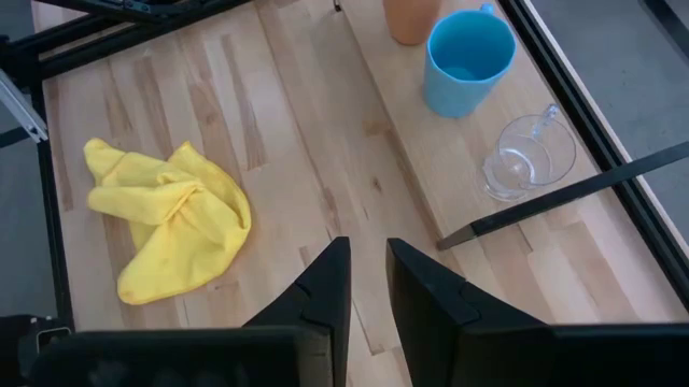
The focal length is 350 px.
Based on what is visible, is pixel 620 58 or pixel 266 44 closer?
pixel 266 44

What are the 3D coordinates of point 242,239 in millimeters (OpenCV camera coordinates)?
(-126, 58, 444)

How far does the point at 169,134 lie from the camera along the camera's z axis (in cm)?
52.2

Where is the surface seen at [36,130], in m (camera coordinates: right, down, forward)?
(-0.470, -0.096, 0.535)

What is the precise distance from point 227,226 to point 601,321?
0.461 meters

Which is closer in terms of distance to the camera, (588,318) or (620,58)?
(588,318)

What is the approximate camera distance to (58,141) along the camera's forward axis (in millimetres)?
537

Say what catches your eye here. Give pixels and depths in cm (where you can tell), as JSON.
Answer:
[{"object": "mug", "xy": [466, 59], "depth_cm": 42.8}, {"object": "glass cup", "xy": [521, 161]}]

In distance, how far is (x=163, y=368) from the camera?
0.036 m

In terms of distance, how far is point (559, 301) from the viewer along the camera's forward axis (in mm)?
419

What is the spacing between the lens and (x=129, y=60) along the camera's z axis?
0.562 m

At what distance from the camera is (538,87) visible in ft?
1.440

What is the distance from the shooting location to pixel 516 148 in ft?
1.370

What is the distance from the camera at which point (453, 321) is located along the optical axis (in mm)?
63

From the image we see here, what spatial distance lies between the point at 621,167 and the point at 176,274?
491mm

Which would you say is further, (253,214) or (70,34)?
(70,34)

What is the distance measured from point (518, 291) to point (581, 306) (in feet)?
0.242

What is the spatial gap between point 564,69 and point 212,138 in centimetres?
49.9
